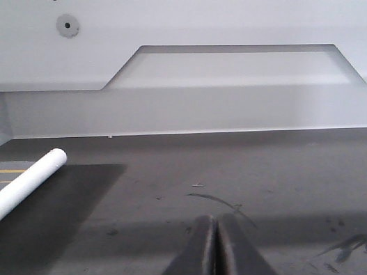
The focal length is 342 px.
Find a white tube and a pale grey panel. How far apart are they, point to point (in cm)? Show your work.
White tube: at (31, 177), depth ≈ 59.4 cm
Pale grey panel: at (209, 24), depth ≈ 88.9 cm
Offset across the image ≈ 47.9 cm
Depth offset = 88.9 − 59.4 = 29.5 cm
Total distance = √(offset across the image² + depth offset²) = √(47.9² + 29.5²) = 56.3 cm
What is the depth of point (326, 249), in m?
0.437
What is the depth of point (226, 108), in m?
0.984
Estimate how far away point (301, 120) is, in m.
1.021
